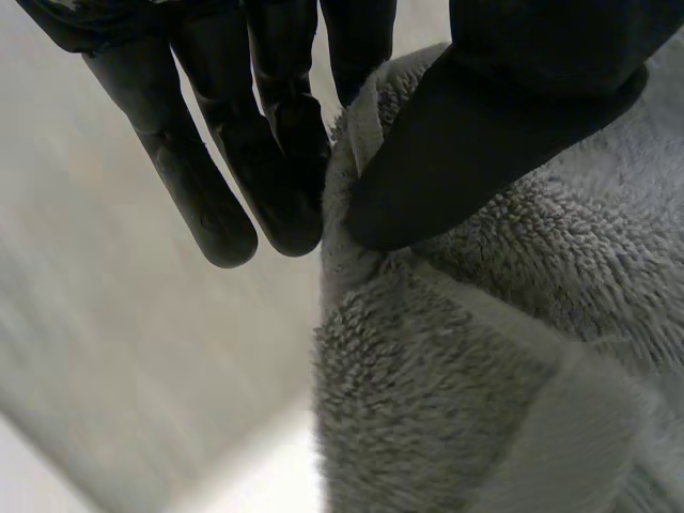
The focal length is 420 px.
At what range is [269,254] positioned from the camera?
58.5 centimetres

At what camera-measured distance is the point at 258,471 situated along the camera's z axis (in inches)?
22.68

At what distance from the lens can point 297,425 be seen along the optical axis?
60.6 cm

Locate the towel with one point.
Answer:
(481,362)

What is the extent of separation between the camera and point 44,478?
20.12 inches

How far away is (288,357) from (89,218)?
32.0 cm

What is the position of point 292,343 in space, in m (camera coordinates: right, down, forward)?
(-0.072, 0.119, 0.598)

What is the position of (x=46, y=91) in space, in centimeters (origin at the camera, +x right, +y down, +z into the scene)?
(-36.8, -21.0, 51.6)

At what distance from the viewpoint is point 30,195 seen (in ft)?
1.706

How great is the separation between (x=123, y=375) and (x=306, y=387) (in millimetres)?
246

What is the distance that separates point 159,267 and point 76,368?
0.168m

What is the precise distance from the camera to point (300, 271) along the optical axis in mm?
595

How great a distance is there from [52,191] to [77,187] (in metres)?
0.029

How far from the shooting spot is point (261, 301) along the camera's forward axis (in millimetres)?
586

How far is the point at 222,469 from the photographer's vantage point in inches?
23.13
